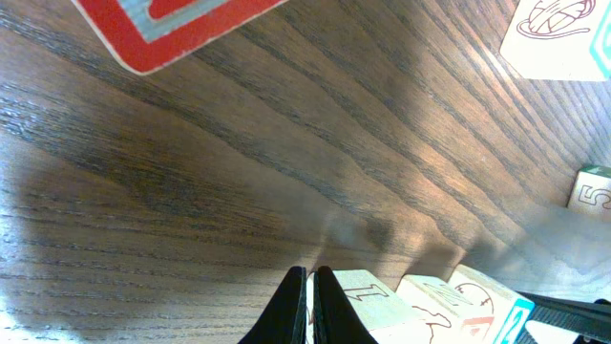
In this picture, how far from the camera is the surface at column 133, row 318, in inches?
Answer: 3.2 inches.
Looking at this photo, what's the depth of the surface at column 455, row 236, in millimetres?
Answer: 157 millimetres.
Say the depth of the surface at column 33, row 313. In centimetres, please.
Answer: 6.9 centimetres.
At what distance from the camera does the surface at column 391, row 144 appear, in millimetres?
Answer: 113 millimetres.
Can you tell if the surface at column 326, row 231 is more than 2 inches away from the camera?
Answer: Yes.
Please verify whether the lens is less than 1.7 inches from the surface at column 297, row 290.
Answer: No.
